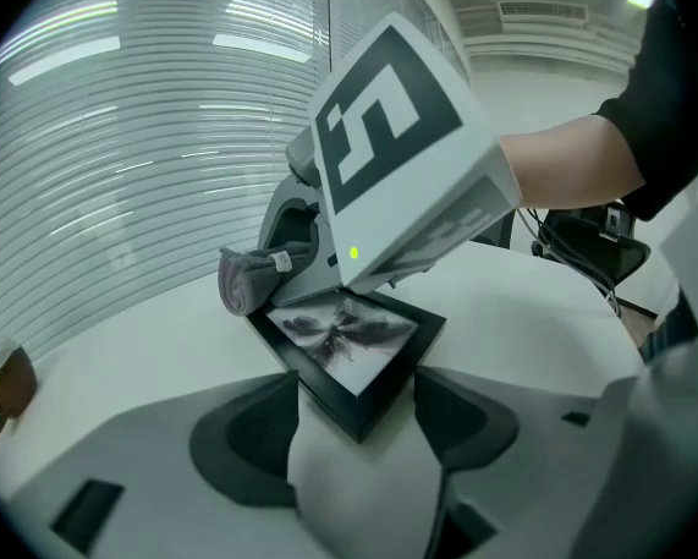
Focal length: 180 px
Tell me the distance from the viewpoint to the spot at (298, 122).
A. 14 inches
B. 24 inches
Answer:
A
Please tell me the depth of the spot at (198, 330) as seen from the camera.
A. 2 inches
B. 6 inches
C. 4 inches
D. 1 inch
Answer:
B
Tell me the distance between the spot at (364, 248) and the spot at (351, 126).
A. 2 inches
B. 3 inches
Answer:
A
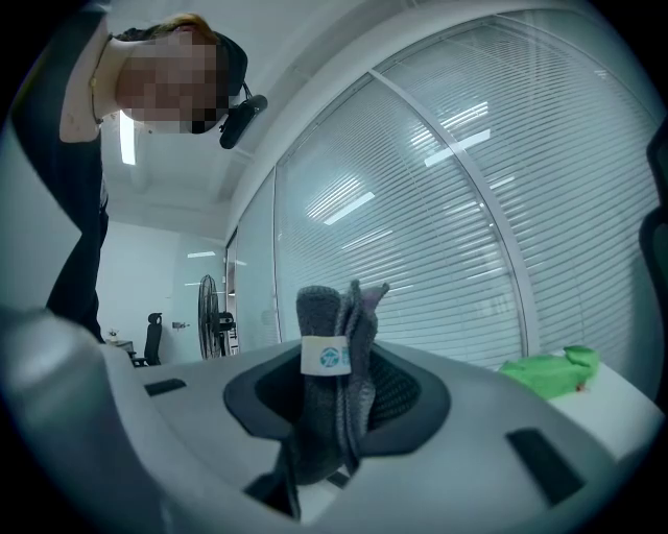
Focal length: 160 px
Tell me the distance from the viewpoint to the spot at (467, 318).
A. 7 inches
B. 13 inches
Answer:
B
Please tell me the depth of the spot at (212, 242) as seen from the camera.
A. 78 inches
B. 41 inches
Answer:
A
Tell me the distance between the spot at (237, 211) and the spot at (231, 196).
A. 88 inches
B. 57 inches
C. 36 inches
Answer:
C
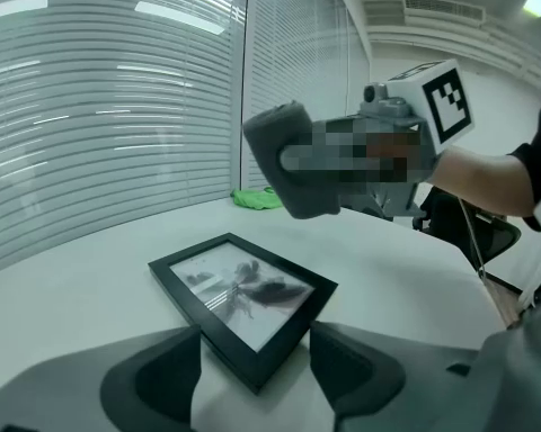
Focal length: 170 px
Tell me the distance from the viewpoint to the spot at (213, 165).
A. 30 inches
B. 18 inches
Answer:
B
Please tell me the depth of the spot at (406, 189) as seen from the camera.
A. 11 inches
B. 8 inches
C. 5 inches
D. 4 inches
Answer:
C
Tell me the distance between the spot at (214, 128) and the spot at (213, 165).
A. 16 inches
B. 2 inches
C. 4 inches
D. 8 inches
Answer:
C
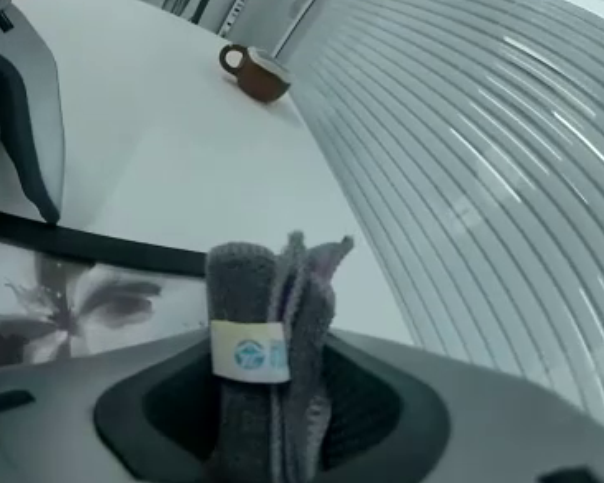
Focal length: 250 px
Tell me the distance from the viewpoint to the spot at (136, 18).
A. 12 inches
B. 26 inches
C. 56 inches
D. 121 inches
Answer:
A
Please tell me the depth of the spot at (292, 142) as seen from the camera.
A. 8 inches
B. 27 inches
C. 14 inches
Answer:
C
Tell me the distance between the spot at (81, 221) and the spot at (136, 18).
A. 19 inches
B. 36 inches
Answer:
A
